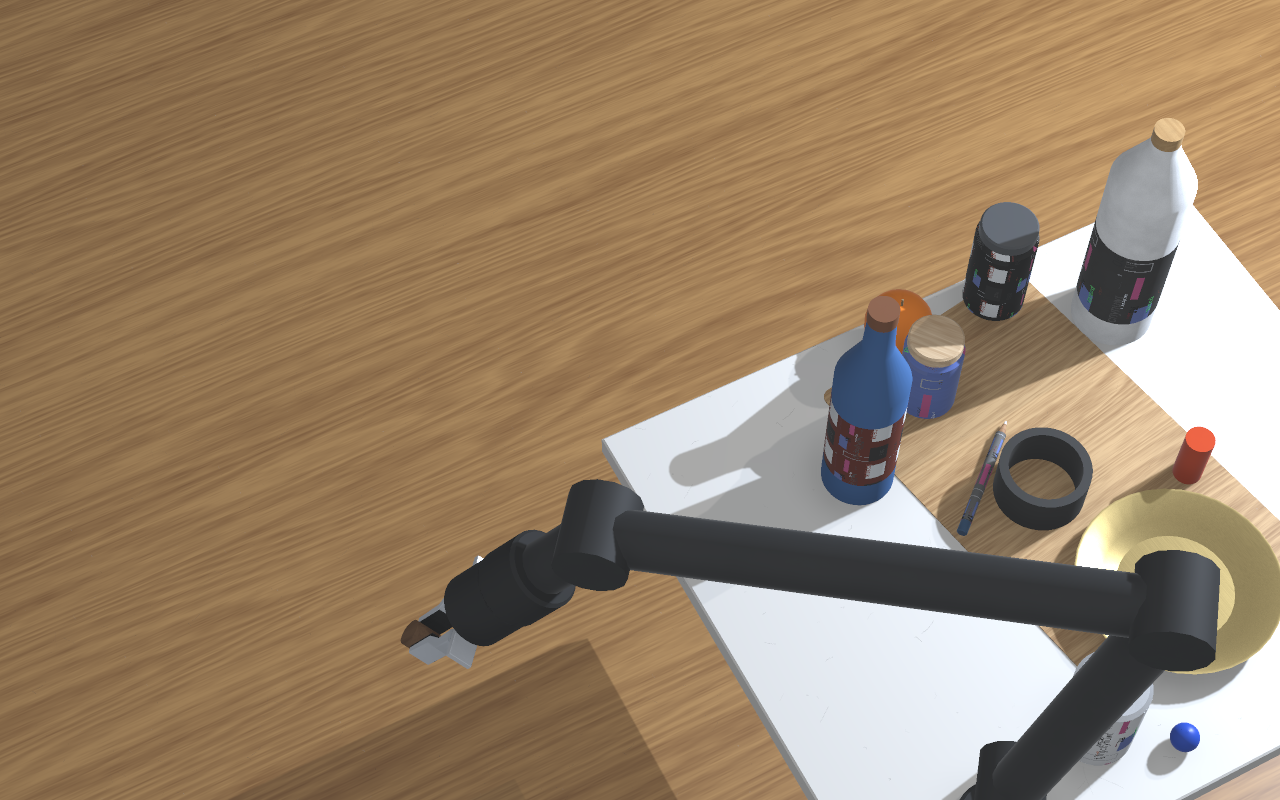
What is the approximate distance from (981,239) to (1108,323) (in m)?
0.174

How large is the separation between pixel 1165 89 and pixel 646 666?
1329 mm

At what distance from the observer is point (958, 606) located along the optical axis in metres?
1.642

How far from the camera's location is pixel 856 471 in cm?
216.1

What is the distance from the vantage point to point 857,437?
210.7 cm

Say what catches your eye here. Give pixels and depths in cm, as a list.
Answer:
- bottle (867, 411): 206.4 cm

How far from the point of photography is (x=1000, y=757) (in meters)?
1.927

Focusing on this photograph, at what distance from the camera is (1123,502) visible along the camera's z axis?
2193 mm

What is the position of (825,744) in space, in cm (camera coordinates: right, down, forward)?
(18.0, 33.3, 207.7)

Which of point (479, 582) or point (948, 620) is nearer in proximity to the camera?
point (479, 582)

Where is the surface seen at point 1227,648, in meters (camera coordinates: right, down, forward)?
(0.579, 0.245, 2.114)

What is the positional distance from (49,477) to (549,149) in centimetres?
93.1

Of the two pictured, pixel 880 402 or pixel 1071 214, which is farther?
pixel 1071 214

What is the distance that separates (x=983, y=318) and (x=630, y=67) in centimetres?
132.1

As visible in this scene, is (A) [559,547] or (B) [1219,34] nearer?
(A) [559,547]

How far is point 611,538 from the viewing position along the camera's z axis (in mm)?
1725

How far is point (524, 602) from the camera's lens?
178.5 centimetres

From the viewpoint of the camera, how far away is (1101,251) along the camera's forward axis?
2.217m
